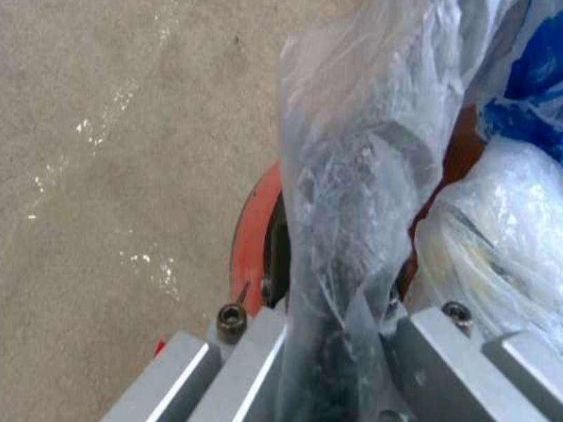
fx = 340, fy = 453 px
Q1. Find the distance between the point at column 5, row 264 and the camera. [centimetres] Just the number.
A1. 37.2

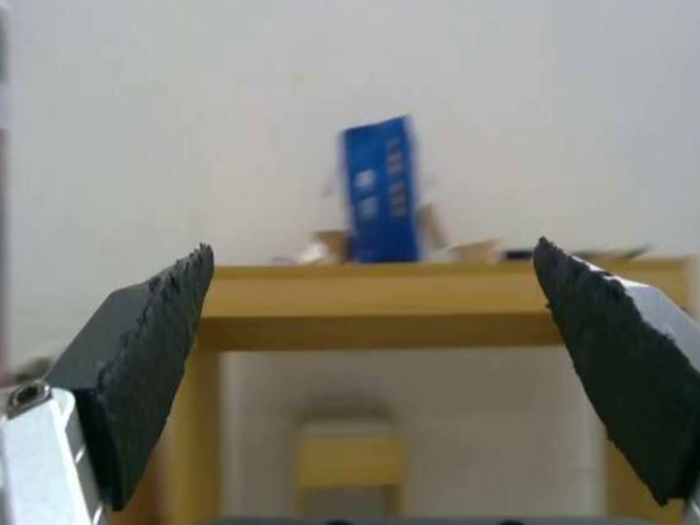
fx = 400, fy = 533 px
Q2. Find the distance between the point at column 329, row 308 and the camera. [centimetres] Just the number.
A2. 106.9

